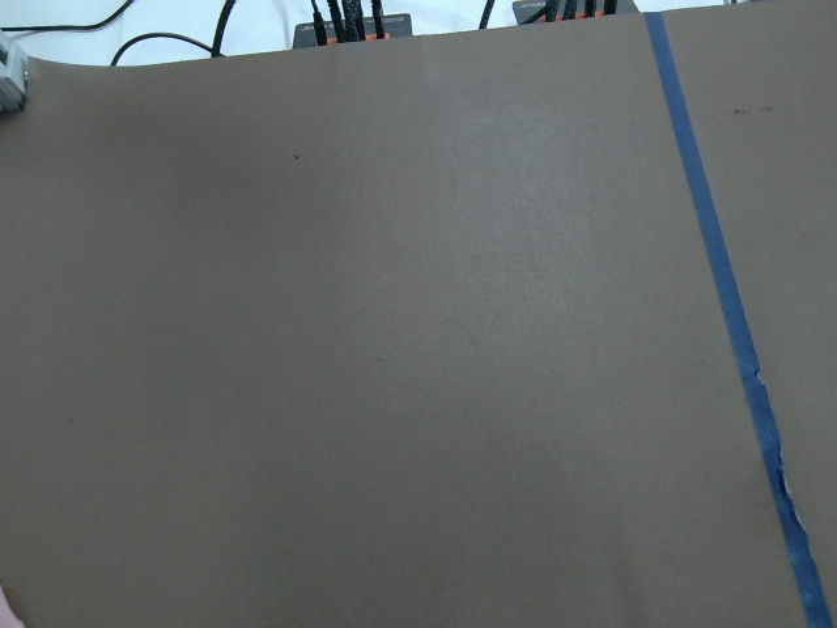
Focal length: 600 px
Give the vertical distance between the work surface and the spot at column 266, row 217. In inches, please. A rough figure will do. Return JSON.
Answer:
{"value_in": 0}
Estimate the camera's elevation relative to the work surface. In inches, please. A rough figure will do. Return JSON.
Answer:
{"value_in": 11}
